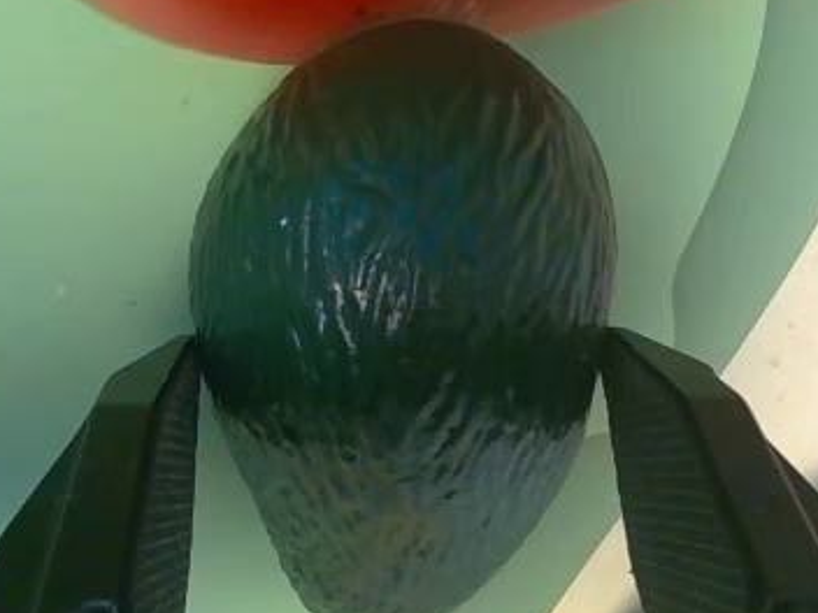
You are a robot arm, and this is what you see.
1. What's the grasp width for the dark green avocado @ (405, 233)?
5.5 cm
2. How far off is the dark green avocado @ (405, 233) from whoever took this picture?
10.2 cm
